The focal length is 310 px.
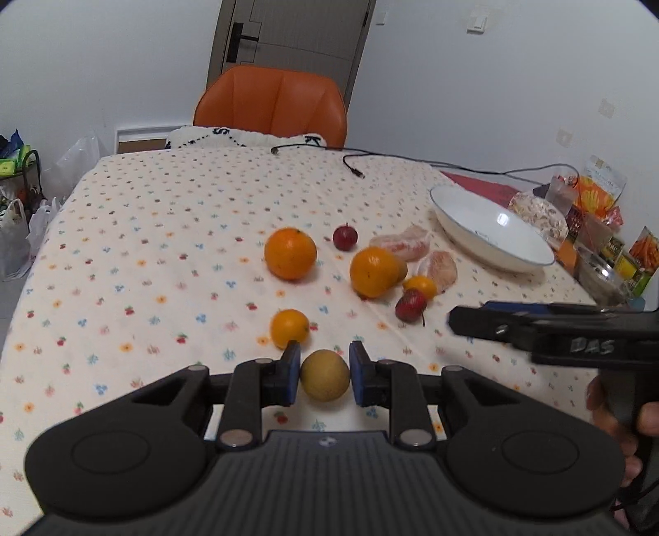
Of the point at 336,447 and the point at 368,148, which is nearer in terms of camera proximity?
the point at 336,447

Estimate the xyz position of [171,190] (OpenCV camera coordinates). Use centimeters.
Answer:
(-19.1, -10.4, 33.1)

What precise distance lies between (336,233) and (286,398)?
0.21 metres

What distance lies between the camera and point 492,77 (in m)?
0.88

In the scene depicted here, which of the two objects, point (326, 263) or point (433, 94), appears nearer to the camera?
point (326, 263)

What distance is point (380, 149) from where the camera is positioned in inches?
61.10

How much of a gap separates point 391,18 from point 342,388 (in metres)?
1.90

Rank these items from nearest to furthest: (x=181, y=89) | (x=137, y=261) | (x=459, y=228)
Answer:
(x=137, y=261)
(x=459, y=228)
(x=181, y=89)

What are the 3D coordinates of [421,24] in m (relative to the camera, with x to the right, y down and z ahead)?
(0.471, -1.256, 1.094)

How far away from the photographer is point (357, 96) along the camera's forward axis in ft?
5.43

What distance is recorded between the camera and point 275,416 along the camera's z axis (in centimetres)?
15.2

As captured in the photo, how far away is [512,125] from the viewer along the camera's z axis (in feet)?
2.88

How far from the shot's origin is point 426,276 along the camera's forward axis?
266mm

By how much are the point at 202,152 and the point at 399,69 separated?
53.37 inches

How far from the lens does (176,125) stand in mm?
1381

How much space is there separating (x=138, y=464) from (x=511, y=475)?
0.241 feet

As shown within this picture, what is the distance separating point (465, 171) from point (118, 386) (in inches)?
50.76

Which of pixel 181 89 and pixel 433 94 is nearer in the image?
pixel 433 94

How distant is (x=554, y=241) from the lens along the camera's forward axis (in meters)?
0.49

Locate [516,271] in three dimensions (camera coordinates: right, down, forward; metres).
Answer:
(0.238, -0.005, 0.333)

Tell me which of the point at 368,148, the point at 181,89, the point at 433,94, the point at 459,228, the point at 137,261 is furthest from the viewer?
the point at 368,148

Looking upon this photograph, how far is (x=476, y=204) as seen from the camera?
1.495 ft

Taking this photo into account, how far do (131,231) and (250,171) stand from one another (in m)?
0.21
